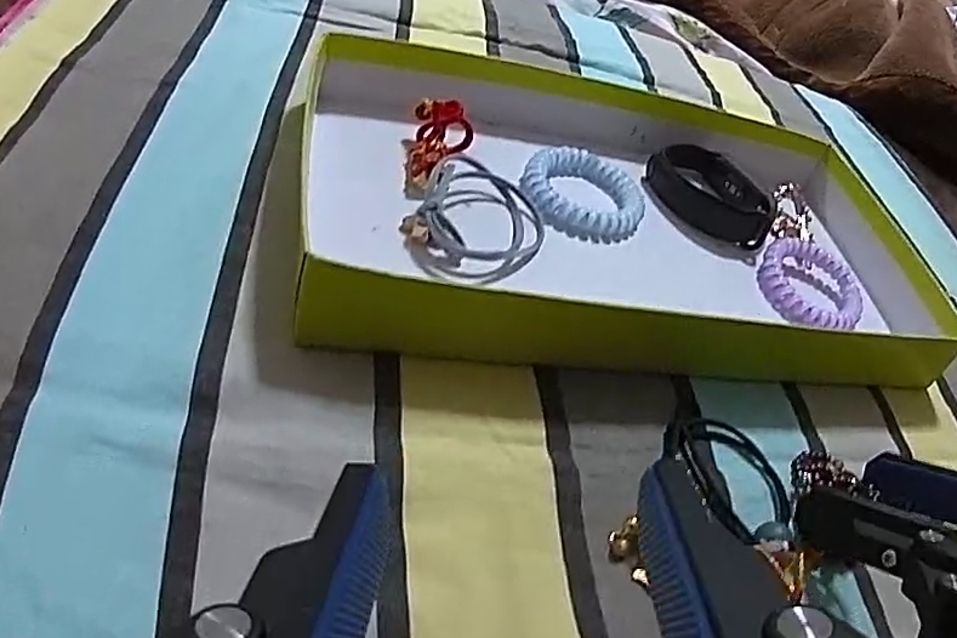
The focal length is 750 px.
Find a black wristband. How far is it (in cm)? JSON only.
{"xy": [712, 203], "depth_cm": 32.1}
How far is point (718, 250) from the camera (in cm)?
32.3
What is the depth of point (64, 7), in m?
0.310
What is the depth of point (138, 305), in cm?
20.3
